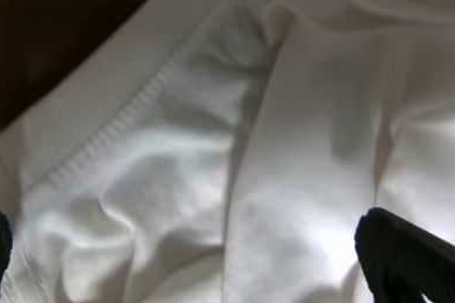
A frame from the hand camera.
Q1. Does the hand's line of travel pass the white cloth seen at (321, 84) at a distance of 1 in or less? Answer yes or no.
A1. No

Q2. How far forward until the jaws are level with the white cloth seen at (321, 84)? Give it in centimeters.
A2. 4.9

